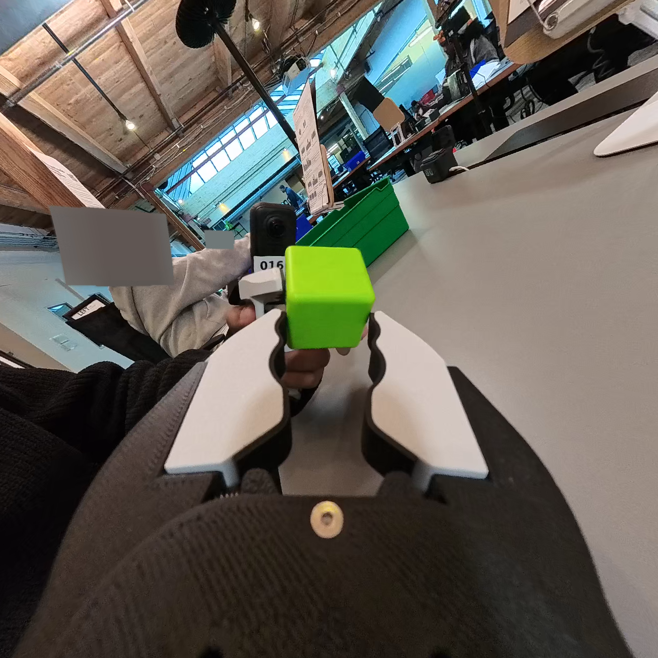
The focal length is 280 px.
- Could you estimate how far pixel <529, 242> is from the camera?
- about 10.7 in
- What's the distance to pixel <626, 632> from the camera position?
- about 3.5 in
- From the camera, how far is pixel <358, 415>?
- about 9.7 in
